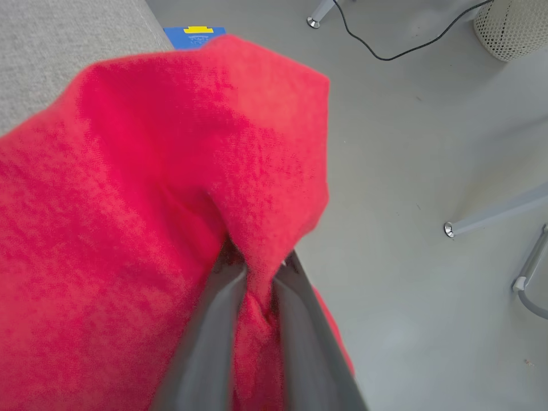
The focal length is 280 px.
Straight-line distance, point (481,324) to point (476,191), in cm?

I get 32.8 cm.

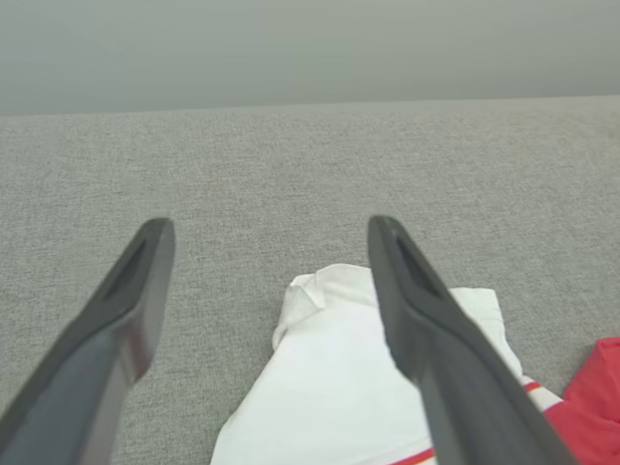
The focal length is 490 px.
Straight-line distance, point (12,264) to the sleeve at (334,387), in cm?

I get 17.5 cm.

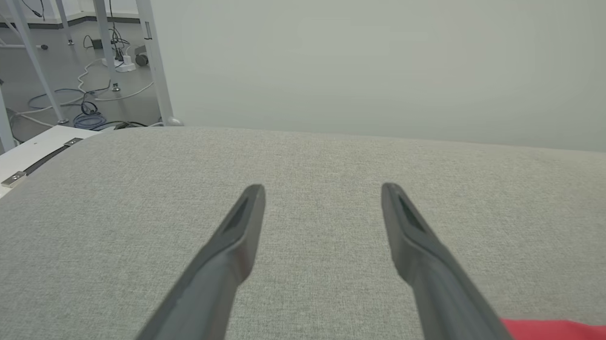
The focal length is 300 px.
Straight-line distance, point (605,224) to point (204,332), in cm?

I get 43.0 cm.

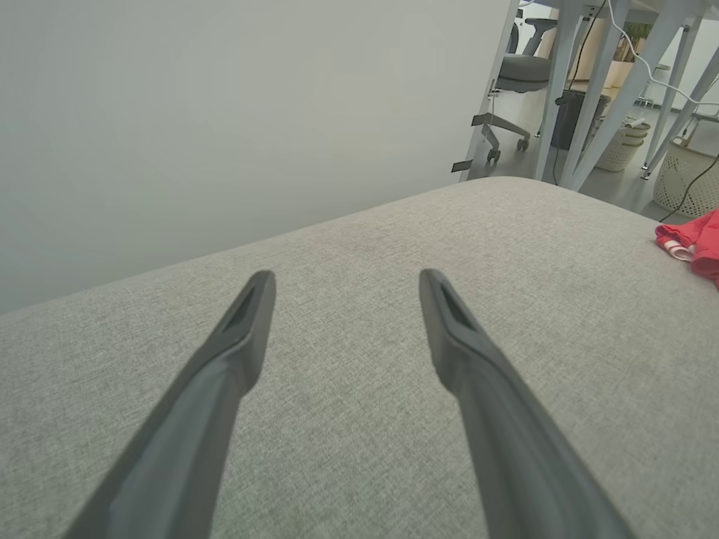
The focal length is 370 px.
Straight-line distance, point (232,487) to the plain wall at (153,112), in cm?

I get 37.9 cm.

